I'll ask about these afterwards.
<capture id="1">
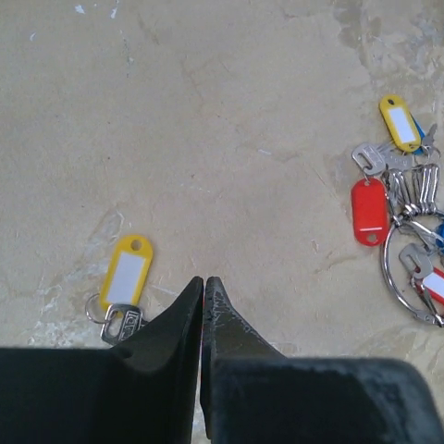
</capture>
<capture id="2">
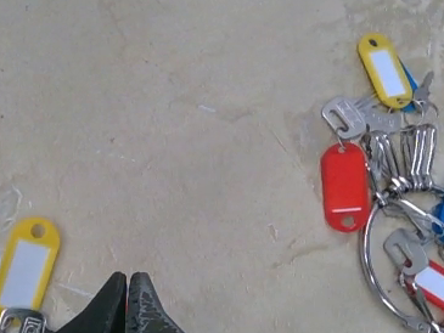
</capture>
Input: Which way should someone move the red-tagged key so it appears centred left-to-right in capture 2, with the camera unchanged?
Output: left
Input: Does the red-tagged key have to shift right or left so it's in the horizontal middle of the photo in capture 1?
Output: left
